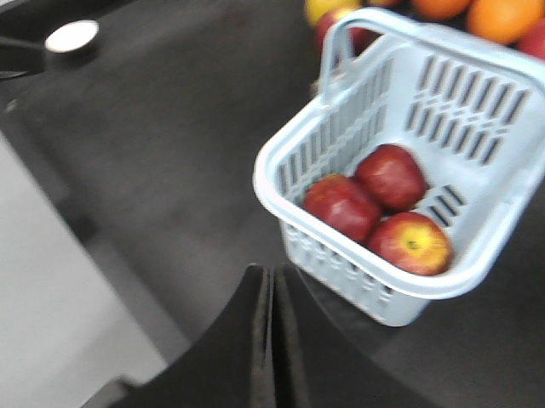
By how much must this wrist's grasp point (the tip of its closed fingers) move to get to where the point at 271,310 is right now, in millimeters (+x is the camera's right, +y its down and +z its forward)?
(0, 0, -17)

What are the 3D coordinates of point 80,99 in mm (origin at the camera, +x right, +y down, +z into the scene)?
(-292, -140, 662)

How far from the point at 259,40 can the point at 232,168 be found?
0.285 meters

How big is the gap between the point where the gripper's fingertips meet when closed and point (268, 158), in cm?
25.2

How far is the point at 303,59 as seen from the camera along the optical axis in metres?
0.690

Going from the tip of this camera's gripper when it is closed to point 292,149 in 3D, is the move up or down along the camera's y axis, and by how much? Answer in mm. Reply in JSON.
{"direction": "up", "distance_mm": 67}

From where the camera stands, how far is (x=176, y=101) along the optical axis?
2.121 feet

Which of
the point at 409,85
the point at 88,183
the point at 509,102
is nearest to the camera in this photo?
the point at 509,102

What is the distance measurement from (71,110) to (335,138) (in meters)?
0.427

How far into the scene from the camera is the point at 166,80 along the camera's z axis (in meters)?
0.677

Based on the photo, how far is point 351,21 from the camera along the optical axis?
0.322m

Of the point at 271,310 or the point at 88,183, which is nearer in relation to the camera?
the point at 271,310

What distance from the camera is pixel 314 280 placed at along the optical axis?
1.502 ft

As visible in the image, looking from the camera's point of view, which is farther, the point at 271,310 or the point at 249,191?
the point at 249,191

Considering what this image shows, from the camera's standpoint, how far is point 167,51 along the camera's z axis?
724mm

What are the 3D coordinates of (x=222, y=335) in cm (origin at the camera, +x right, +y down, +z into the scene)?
(-0.9, 2.7, 8.0)

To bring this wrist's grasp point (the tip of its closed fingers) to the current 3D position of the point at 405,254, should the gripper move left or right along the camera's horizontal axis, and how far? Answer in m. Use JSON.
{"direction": "right", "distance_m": 0.126}

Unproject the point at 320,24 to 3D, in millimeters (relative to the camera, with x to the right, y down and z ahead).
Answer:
(78, -253, 646)

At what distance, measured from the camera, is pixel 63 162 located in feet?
1.912

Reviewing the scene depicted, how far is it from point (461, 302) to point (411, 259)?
0.093m

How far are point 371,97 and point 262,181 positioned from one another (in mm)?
197

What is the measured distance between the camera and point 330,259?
38.0 centimetres

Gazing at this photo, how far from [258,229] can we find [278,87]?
25.8 centimetres

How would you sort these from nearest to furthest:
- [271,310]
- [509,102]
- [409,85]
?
1. [271,310]
2. [509,102]
3. [409,85]

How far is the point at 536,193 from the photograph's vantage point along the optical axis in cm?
50.2

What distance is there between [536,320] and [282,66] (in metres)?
0.485

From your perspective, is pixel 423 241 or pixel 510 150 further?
pixel 510 150
